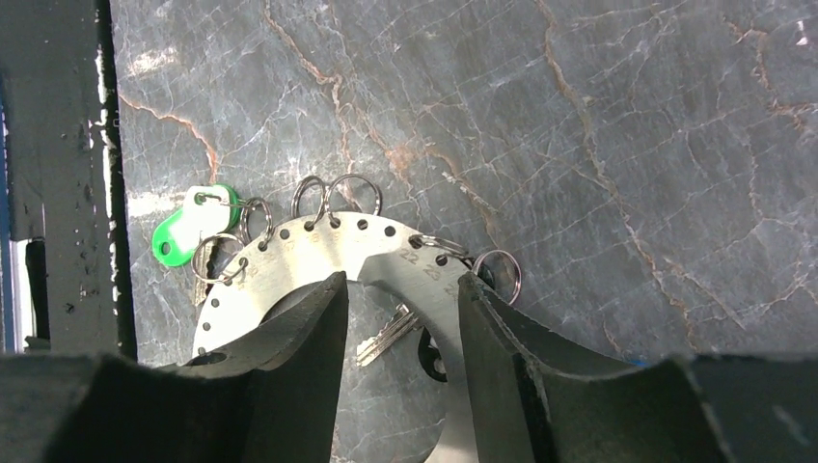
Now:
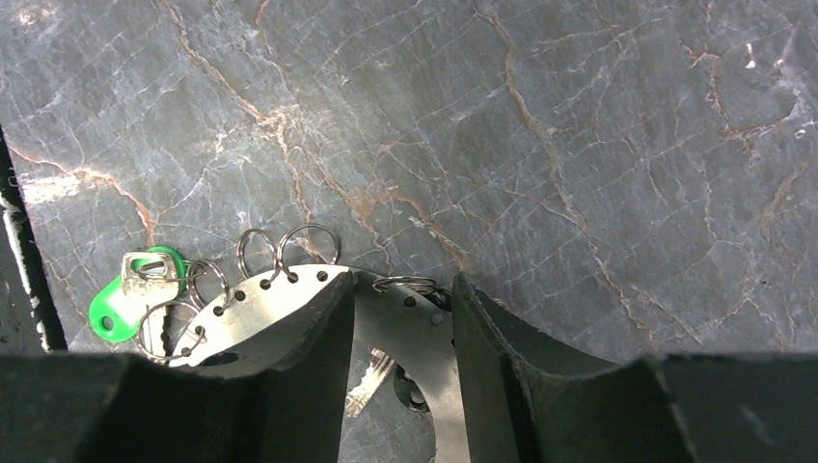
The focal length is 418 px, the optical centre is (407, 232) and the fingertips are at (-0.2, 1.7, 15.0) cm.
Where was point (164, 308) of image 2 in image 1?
[214, 240]
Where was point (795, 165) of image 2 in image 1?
out of view
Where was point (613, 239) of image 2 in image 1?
[647, 208]
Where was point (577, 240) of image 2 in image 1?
[608, 206]
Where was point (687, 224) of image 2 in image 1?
[729, 198]
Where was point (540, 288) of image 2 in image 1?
[567, 252]
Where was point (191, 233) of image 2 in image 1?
[247, 175]
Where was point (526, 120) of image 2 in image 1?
[562, 88]
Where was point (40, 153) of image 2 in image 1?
[141, 101]
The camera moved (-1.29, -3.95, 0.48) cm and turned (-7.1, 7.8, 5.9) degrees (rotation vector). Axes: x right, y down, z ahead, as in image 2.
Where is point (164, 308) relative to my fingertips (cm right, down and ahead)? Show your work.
In image 1: (214, 240)
Lens distortion: small
Without the rotation = (214, 240) rotated by (7.1, -7.8, -5.9) degrees = (139, 211)
Parallax in y = 211 - 308 = -97 px
Pixels from centre = 211 - 232 = -21 px
Depth = (focal length * move down - pixels from centre * move ahead) / parallax = (418 * (-3.95) - (-21) * 0.48) / (-97) = (-1651.1 - (-10.08)) / (-97) = -1641.02 / (-97) = 16.9 cm
Right of the camera = (x - centre x) * depth / focal length = (164 - 407) * 16.9 / 418 = -9.8 cm
Down from the camera = (y - centre y) * depth / focal length = (308 - 232) * 16.9 / 418 = 3.1 cm
From the fingertips = (right, down, depth) - fingertips = (-9.8, 3.1, 16.9) - (-0.2, 1.7, 15.0) = (-9.6, 1.4, 1.9) cm
Would the fingertips close on that exact spot? no
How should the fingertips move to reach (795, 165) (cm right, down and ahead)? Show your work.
In image 1: out of view, so can't triangulate
Estimated depth ≈ 15.3 cm
Right of the camera ≈ 14.4 cm
Down from the camera ≈ -2.5 cm
From the fingertips = (right, down, depth) - fingertips = (14.4, -2.5, 15.3) - (-0.2, 1.7, 15.0) = (14.6, -4.2, 0.3) cm
Would the fingertips close on that exact spot? no
